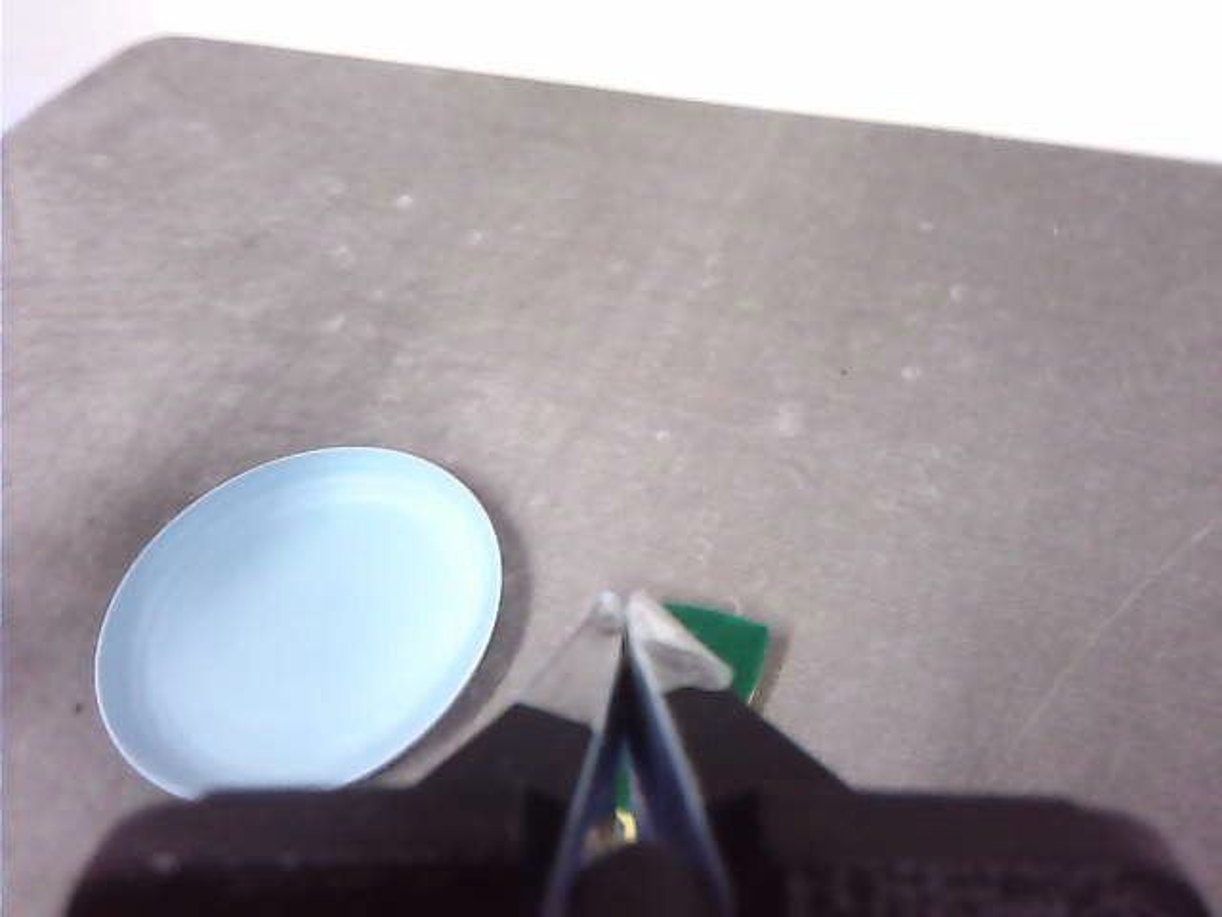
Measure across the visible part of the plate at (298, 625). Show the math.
True size ~ 19.7 cm
Edge pixels: (100, 633), (496, 606)
Size in pixels = sqrt((496 - 100)**2 + (633 - 606)**2) = 397 px
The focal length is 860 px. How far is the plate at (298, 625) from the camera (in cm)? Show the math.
Depth = focal length * true size / size in pixels = 860 * 19.7 / 397 = 42.7 cm
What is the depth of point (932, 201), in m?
0.645
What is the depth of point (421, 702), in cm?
41.2
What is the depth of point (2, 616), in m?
0.471
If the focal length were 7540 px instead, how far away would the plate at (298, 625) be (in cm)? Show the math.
Depth = focal length * true size / size in pixels = 7540 * 19.7 / 397 = 374.2 cm
